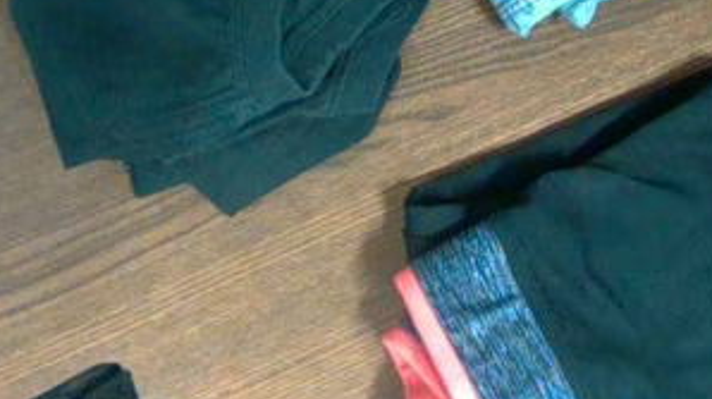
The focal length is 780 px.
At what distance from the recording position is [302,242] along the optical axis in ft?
1.208

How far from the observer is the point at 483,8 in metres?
0.364

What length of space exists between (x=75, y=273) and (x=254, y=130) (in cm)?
10.6

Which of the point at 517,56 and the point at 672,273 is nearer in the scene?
the point at 672,273

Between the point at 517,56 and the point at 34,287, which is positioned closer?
the point at 517,56

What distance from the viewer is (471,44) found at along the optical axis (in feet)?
1.191

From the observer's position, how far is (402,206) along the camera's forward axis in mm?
362

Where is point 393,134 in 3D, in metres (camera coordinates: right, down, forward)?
(0.018, -0.030, 0.366)

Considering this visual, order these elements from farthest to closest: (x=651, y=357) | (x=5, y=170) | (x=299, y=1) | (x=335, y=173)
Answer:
1. (x=5, y=170)
2. (x=335, y=173)
3. (x=299, y=1)
4. (x=651, y=357)

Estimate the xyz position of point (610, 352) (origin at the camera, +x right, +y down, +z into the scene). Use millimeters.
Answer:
(104, 63, 311)

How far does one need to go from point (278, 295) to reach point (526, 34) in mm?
166

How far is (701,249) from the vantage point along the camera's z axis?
1.054 ft

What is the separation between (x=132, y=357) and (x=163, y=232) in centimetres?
5.5

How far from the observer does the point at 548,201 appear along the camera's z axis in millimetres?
323

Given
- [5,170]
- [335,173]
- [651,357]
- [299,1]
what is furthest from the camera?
[5,170]

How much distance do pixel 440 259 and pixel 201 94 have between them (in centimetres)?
12.4

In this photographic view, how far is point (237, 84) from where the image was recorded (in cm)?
34.1

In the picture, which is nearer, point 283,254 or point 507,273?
point 507,273

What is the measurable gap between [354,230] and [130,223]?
10.2 cm

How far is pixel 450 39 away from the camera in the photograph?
365mm

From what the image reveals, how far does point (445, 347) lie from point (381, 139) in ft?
0.346

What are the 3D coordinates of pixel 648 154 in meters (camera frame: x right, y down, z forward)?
(0.130, -0.020, 0.330)

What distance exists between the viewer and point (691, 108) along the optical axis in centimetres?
33.0
